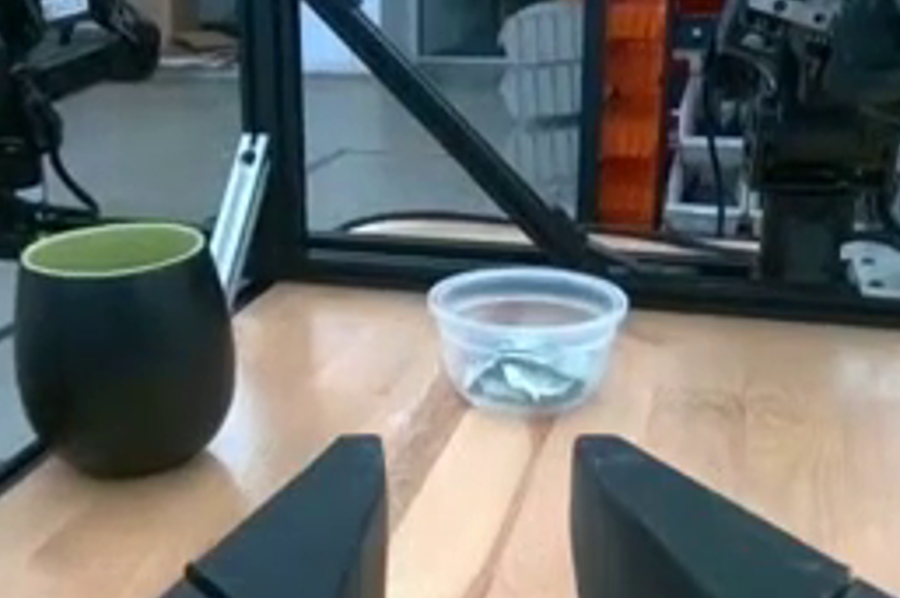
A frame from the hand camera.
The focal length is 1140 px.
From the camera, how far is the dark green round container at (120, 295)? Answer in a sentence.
It's about 48.3 cm away.
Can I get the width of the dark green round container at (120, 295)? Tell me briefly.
Around 9.6 cm across.
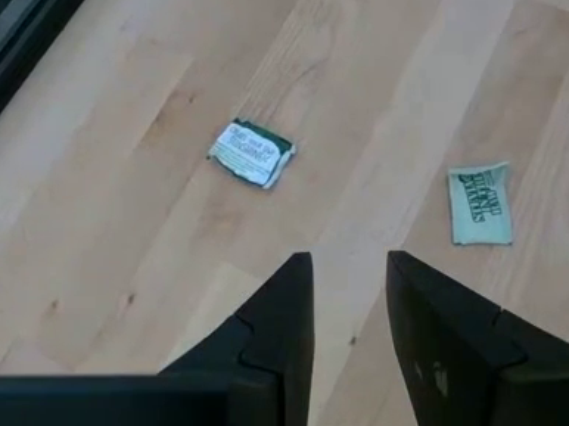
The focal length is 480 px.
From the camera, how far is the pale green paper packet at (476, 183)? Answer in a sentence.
It's about 29.3 cm away.
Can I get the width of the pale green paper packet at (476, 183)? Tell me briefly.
Around 3.3 cm across.
